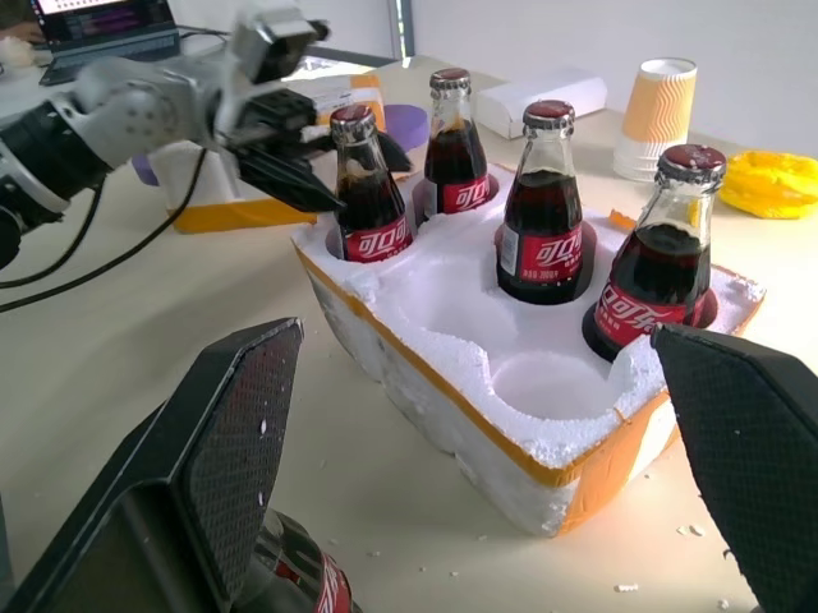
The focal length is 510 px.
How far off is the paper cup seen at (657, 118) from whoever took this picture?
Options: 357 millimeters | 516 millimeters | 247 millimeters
516 millimeters
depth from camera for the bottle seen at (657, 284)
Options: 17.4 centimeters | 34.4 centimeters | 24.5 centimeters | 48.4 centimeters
24.5 centimeters
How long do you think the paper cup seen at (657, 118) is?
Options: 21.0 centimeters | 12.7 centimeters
12.7 centimeters
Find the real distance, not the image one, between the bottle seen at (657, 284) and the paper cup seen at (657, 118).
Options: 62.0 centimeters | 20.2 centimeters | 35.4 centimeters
35.4 centimeters
